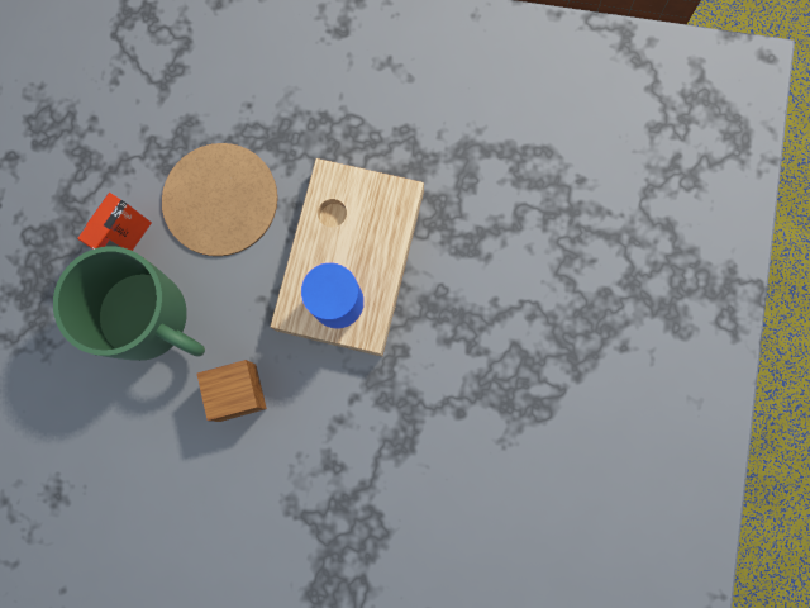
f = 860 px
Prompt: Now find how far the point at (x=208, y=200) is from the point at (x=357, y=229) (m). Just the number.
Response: 0.13

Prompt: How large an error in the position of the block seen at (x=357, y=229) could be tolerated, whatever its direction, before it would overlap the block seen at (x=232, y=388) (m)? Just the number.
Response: 0.03

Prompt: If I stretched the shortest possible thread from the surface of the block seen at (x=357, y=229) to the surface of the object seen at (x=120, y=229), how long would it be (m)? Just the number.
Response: 0.12

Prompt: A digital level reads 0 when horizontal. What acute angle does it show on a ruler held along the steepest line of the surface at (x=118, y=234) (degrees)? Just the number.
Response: 90

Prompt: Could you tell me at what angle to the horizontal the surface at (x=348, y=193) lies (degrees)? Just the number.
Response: 0

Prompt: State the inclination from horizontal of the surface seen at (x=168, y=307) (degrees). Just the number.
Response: 88

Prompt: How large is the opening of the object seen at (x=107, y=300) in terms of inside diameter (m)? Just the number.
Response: 0.07

